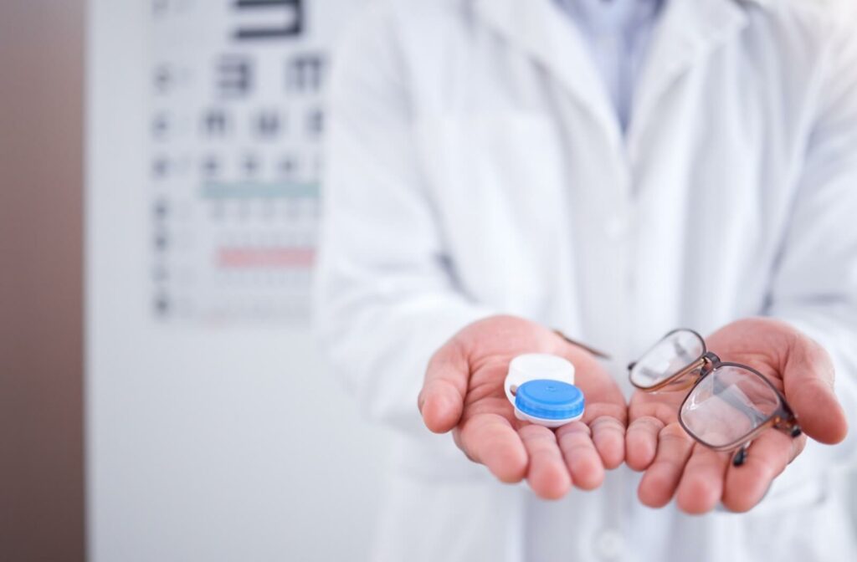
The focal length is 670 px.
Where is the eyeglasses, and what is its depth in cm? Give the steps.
Location: (714, 394)
Endpoints: (645, 353), (794, 436)
Apparent size = sqrt((794 - 645)^2 + (436 - 353)^2) = 171 px
Actual size: about 7.8 cm
Depth = focal length * actual size / apparent size = 670 * 7.8 / 171 = 30.6 cm
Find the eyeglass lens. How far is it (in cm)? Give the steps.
Location: (727, 406)
Endpoints: (683, 423), (772, 389)
Apparent size = sqrt((772 - 683)^2 + (423 - 389)^2) = 95 px
Actual size: about 4.3 cm
Depth = focal length * actual size / apparent size = 670 * 4.3 / 95 = 30.3 cm
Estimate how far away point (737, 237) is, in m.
0.46
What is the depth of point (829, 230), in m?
0.43
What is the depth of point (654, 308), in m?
0.46
